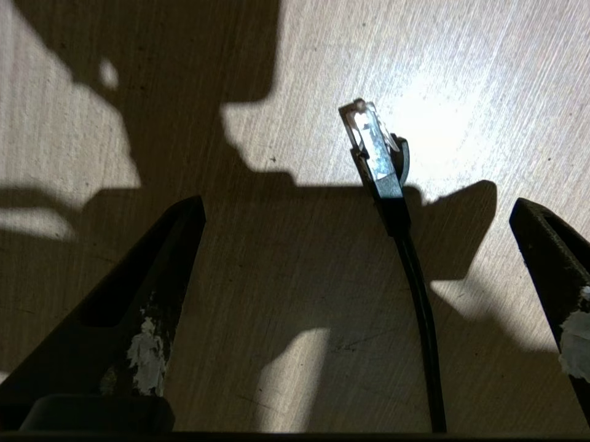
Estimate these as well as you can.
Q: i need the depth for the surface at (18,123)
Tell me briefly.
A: Estimated at 0.136 meters.
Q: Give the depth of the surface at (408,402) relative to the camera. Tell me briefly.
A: Somewhere near 0.166 meters.
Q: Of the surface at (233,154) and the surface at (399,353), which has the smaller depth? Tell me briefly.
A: The surface at (233,154) is closer.
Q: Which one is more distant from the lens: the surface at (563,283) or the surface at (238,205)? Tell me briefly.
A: Looks like the surface at (238,205).
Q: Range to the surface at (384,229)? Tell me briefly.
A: Its depth is about 0.140 meters.
